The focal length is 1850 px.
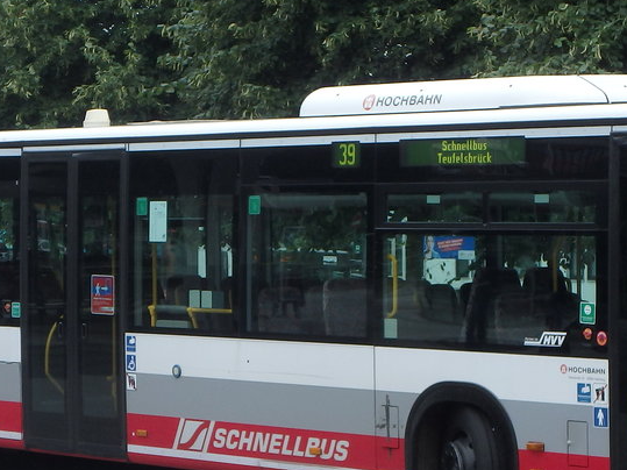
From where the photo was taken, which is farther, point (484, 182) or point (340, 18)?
point (340, 18)

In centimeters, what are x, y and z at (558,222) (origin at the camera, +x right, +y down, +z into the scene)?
(151, -8, 1132)

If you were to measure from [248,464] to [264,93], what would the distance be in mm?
13425

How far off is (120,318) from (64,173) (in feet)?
4.52

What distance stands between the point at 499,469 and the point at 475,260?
1344 mm

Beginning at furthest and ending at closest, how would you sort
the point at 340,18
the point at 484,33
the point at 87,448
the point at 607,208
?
the point at 340,18
the point at 484,33
the point at 87,448
the point at 607,208

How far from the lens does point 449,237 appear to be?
39.4 ft

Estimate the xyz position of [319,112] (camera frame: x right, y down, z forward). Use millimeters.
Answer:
(43, -878, 13310)

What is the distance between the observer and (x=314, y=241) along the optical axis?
1301 centimetres

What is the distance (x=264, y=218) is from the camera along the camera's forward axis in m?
13.4

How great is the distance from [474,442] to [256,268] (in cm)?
246

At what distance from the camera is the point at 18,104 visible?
113 ft

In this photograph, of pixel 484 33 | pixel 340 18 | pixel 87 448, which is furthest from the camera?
pixel 340 18

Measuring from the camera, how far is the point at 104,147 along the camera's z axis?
14818 mm

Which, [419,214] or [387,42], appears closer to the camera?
[419,214]

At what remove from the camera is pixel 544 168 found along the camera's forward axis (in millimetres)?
11437

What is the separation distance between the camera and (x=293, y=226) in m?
13.2

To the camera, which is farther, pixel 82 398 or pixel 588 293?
pixel 82 398

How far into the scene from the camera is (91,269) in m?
14.8

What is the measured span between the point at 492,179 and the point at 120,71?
2086 centimetres

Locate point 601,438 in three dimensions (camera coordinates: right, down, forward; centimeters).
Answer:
(172, 121, 1096)

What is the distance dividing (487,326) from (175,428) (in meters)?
3.31

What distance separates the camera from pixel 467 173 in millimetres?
11912
